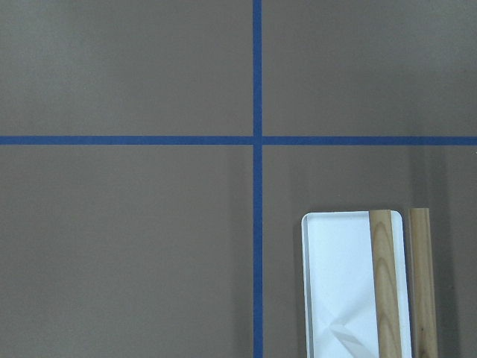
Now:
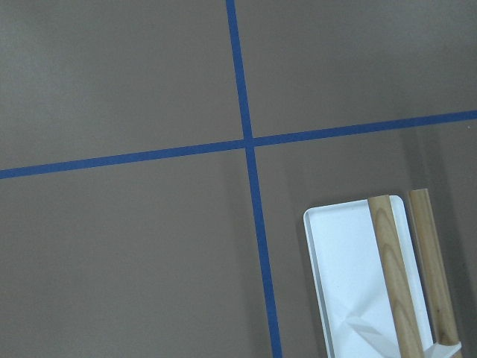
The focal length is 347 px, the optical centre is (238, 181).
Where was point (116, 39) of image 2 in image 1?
[139, 20]
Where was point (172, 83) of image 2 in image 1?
[189, 71]
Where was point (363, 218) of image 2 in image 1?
[360, 229]
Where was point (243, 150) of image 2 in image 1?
[251, 146]
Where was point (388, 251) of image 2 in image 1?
[382, 265]
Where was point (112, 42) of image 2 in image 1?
[134, 23]
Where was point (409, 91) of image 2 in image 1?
[423, 109]
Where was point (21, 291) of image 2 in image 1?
[16, 257]
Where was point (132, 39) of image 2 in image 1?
[155, 22]
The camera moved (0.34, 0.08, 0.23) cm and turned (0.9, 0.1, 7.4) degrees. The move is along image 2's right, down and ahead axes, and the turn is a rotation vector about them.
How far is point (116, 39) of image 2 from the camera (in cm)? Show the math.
Match in image 1: (139, 20)
Lens distortion: small
Without the rotation = (139, 20) rotated by (-0.9, -0.1, -7.4) degrees = (120, 40)
Parallax in x = 120 - 116 = 4 px, too small to triangulate
Depth: about 40.4 cm
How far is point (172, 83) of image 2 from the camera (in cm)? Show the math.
Match in image 1: (189, 71)
Lens distortion: small
Without the rotation = (189, 71) rotated by (-0.9, -0.1, -7.4) degrees = (175, 84)
Parallax in x = 175 - 172 = 3 px, too small to triangulate
Depth: about 39.6 cm
